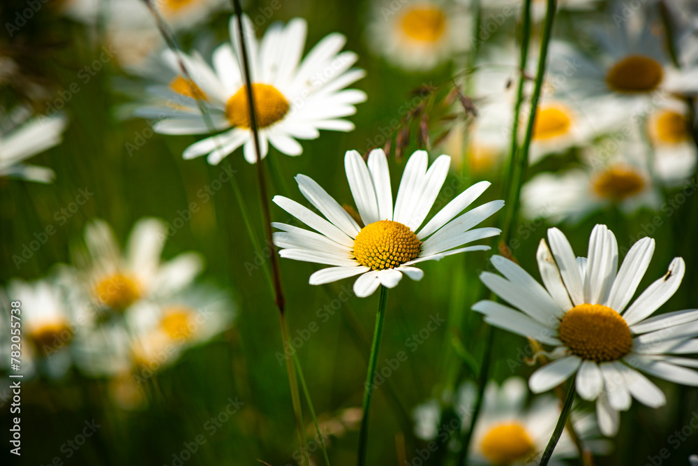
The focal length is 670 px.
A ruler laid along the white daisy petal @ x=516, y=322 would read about 0.7 in.
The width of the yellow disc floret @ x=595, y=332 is 0.6 in.
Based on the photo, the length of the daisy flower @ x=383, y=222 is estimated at 2.0 in.
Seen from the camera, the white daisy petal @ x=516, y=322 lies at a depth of 5.0 in.
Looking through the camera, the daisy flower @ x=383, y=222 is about 5.9 in away.
